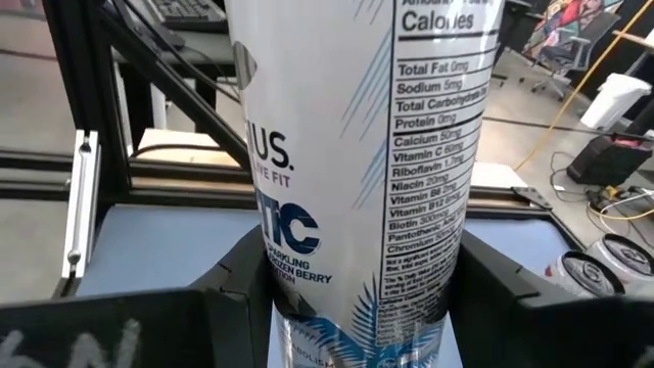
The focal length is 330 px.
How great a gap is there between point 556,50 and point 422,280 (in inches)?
208.72

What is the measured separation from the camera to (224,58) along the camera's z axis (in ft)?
2.206

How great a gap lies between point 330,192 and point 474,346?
5.3 centimetres

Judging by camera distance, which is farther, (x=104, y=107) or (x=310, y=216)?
(x=104, y=107)

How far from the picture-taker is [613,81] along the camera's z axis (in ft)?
11.892

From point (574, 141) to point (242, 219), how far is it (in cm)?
397.0

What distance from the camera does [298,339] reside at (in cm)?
8.6

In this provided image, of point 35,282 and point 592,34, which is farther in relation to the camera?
point 592,34

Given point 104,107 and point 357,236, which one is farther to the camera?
point 104,107

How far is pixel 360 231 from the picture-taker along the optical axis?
6.6 cm

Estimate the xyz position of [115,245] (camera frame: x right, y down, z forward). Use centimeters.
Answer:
(-24.2, 7.0, 36.9)

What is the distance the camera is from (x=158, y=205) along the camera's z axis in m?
0.433

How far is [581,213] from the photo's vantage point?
233.4 cm

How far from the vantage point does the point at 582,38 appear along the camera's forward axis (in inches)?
156.32

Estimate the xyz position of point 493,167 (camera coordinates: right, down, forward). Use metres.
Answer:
(0.350, -0.037, 0.711)

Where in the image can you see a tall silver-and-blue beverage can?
(352, 175)

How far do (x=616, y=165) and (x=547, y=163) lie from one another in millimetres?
462

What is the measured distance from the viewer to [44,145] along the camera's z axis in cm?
151.1
